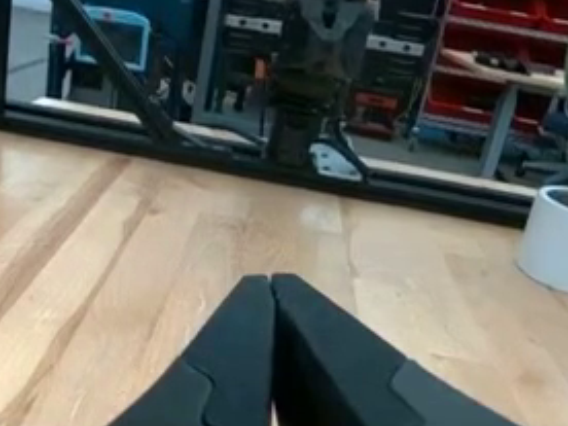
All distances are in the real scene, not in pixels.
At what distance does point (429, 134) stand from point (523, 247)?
350.6 cm

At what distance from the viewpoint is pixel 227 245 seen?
1.859 feet

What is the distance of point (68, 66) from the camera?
8.606 ft

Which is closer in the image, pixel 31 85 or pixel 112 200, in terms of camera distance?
pixel 112 200

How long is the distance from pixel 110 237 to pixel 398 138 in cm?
357.0

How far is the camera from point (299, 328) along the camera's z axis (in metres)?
0.085

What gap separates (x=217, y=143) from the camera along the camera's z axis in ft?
2.593

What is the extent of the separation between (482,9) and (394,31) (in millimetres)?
3578

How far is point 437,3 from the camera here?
4037 millimetres

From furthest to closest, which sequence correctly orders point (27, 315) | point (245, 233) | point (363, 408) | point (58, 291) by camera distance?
1. point (245, 233)
2. point (58, 291)
3. point (27, 315)
4. point (363, 408)

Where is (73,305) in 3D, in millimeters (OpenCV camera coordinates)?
(-141, 62, 431)

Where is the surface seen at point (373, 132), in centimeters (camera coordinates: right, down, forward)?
(50.6, -47.2, 397.1)

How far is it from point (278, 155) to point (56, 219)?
0.943 feet

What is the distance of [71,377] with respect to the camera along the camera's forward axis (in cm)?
36.3

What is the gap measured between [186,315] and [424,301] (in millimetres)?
203

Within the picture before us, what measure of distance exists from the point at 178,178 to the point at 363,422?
650 millimetres

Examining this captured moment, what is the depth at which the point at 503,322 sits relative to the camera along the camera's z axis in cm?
54.4

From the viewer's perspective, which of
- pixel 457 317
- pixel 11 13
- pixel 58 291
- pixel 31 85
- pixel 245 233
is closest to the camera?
pixel 58 291

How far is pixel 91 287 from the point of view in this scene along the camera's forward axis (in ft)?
1.503

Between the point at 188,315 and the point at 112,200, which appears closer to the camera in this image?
the point at 188,315

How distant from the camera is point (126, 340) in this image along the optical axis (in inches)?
16.07

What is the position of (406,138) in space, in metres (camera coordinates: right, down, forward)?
(0.698, -0.437, 4.000)

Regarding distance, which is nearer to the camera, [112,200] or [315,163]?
[112,200]
